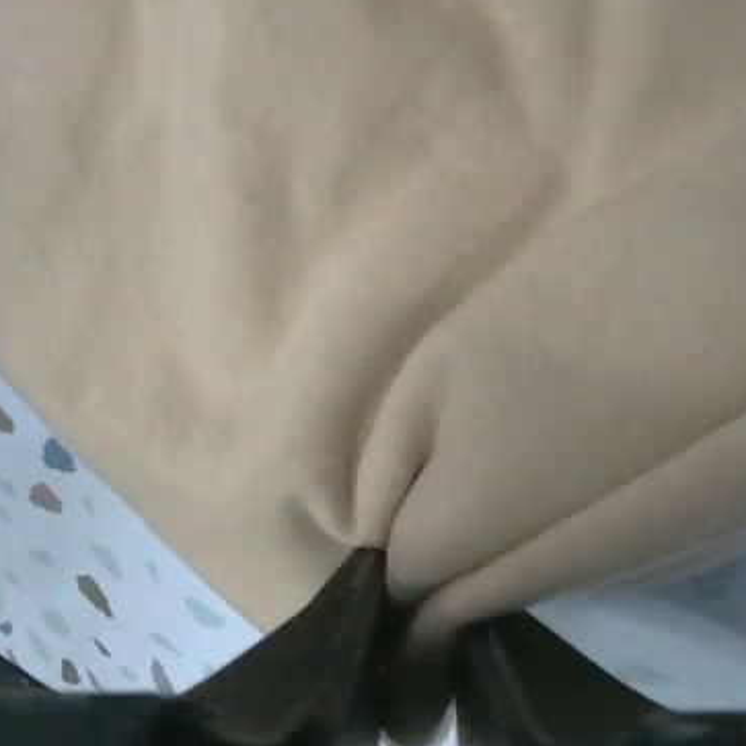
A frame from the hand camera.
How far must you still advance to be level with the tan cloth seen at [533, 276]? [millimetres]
6 millimetres

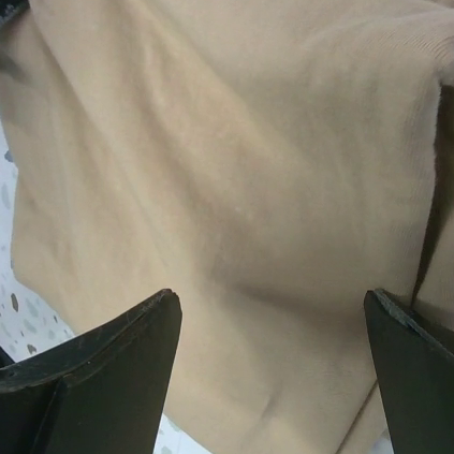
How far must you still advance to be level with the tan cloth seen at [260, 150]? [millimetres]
46 millimetres

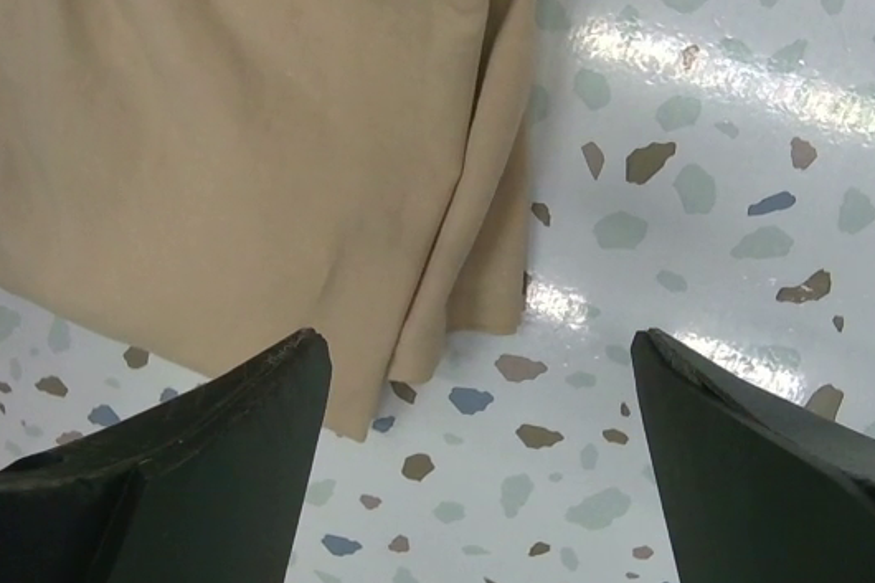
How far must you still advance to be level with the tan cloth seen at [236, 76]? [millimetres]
128 millimetres

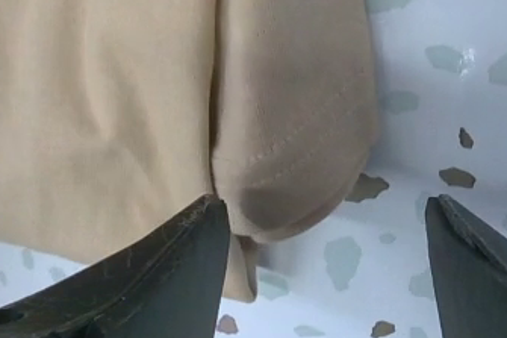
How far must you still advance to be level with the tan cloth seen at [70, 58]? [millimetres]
45 millimetres

